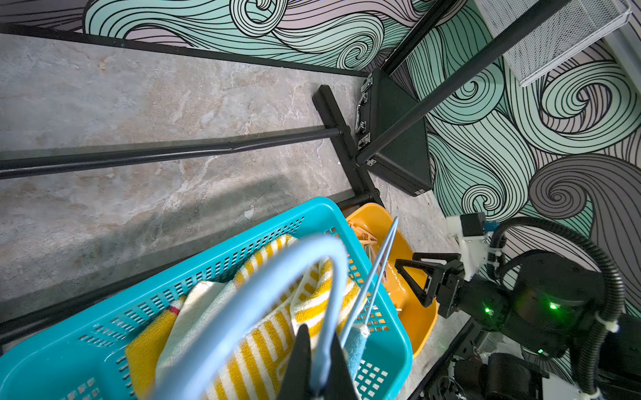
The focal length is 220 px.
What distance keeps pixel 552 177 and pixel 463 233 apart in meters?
0.409

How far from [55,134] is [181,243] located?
20.5cm

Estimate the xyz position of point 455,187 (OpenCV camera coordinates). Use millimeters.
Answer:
(431, -49, 697)

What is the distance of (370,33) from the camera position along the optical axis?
0.620 meters

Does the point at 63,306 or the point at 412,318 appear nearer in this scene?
the point at 63,306

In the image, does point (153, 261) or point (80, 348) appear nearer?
point (80, 348)

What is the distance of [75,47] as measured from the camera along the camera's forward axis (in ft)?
1.105

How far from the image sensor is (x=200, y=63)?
432 millimetres

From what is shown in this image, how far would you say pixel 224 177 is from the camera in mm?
381

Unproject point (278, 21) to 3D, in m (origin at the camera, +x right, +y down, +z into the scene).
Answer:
(-0.081, -0.372, 0.488)

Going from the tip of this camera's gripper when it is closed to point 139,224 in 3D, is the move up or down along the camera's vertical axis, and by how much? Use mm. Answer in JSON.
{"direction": "up", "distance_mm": 25}

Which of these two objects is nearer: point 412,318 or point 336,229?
point 336,229

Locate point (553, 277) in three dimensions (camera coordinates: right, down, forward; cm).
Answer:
(25.6, 7.4, 24.2)

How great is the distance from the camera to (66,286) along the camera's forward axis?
0.254 metres

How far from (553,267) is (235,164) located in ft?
1.491

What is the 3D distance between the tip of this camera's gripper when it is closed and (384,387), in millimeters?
280

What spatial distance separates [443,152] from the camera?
0.699m

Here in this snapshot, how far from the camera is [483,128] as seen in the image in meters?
0.608

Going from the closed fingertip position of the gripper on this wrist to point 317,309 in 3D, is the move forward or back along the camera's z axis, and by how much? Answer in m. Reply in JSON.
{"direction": "forward", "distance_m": 0.134}

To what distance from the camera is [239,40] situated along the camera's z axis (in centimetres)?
48.4

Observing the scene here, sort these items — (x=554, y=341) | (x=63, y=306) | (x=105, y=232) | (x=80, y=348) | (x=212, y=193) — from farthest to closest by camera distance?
(x=212, y=193)
(x=105, y=232)
(x=554, y=341)
(x=63, y=306)
(x=80, y=348)

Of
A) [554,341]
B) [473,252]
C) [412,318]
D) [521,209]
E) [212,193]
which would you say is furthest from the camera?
[521,209]

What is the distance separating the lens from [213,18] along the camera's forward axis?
430mm

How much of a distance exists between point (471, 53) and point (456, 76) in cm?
38.8

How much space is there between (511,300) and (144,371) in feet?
1.411

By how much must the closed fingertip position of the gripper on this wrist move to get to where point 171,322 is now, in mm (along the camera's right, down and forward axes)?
(-159, 71, 151)

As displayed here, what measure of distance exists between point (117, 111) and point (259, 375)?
39.4 centimetres
